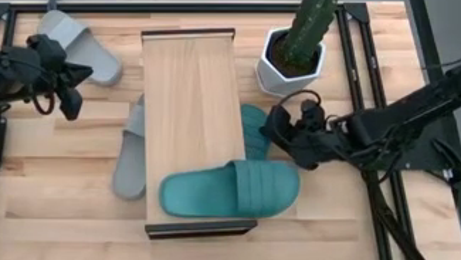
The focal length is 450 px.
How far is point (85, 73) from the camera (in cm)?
87.8
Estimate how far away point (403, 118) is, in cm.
77.4
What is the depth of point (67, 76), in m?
0.833
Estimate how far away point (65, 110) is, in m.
0.797
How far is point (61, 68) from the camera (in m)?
0.861
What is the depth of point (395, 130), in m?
0.808
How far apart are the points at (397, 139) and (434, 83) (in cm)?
18.7
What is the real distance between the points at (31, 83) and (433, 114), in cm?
73.0
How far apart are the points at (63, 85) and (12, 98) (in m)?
0.091
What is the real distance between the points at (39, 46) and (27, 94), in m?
0.087
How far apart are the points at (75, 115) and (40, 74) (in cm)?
9.6
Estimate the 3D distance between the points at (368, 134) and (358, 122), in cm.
2.7
